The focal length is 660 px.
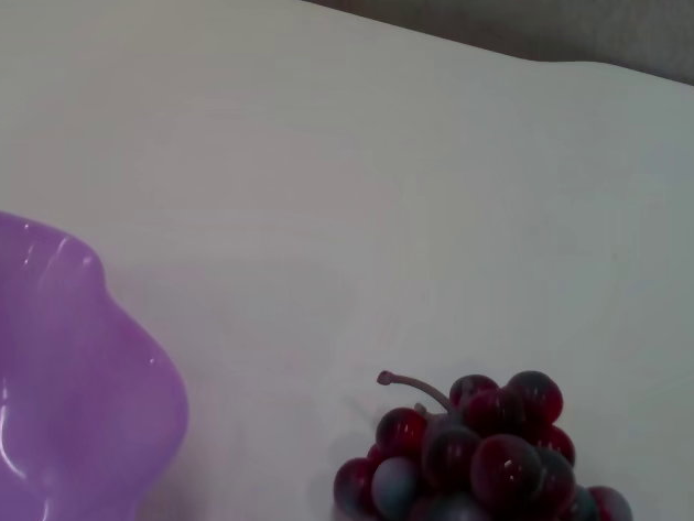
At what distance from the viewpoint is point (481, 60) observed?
0.45 m

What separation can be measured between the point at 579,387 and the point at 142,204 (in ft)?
0.72

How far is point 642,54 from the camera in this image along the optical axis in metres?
0.44

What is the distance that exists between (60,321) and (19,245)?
33 mm

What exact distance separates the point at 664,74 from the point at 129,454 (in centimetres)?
40.7

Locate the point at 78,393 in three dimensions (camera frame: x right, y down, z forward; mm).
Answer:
(-91, 46, 230)

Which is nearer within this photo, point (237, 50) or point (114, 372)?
point (114, 372)

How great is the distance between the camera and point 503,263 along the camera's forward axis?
1.060ft

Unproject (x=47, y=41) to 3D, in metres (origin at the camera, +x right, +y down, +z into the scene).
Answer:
(-0.189, -0.138, 0.428)

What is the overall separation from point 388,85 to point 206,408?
255 mm

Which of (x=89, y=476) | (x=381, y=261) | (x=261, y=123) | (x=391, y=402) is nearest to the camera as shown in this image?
(x=89, y=476)

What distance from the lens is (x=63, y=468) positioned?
0.23 m

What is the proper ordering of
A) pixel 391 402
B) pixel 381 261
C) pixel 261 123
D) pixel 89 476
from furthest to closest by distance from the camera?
pixel 261 123 → pixel 381 261 → pixel 391 402 → pixel 89 476

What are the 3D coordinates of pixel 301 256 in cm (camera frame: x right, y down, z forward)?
(-2.2, -0.2, 31.5)

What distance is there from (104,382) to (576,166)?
281mm

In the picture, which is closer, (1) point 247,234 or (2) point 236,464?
(2) point 236,464

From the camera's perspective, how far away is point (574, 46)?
0.45 metres

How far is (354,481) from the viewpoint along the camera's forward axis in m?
0.21

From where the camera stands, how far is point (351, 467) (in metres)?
0.22

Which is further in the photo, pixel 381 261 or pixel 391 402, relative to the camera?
pixel 381 261

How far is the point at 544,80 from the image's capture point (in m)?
0.44

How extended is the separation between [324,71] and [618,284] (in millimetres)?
227

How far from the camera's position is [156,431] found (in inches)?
8.23
